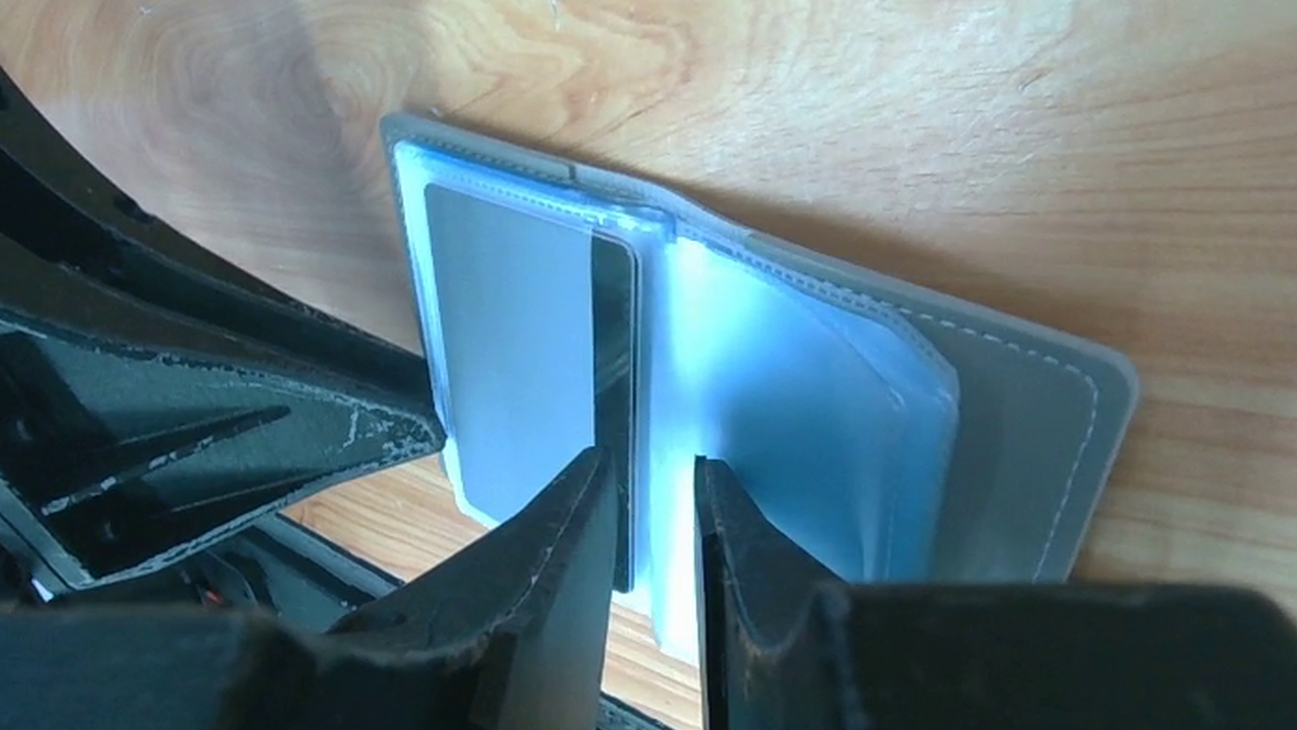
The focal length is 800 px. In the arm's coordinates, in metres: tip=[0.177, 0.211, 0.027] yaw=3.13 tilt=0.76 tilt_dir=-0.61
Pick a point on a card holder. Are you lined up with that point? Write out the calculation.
Card holder: at (644, 333)
Spot straight below the gripper: (666, 457)
Offset right in the image ≈ -0.004 m
Offset up in the image ≈ 0.025 m
Image right, in the arm's axes = (cos(yaw), sin(yaw)) = (cos(3.13), sin(3.13)) = (-1.000, 0.012)
Image up, in the arm's axes = (-sin(yaw), cos(yaw)) = (-0.012, -1.000)
Move = offset right * image right + offset up * image up = -0.004 * (-1.000, 0.012) + 0.025 * (-0.012, -1.000) = (0.004, -0.025) m
New position = tip + move = (0.177, 0.211) + (0.004, -0.025) = (0.181, 0.186) m
Length of the move = sqrt(0.004^2 + (-0.025)^2) = 0.025 m
Lined up (within 0.02 m)? 0.025 >= 0.02, so no
